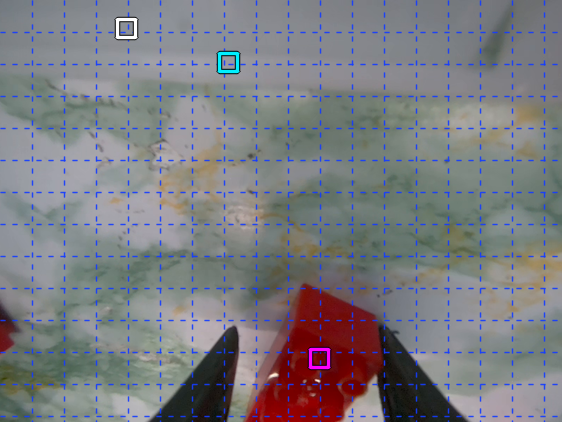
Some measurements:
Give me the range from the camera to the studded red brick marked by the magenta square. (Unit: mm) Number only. 73
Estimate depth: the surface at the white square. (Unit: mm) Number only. 71
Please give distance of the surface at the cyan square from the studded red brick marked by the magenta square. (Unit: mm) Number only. 86
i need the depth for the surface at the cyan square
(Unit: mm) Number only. 68
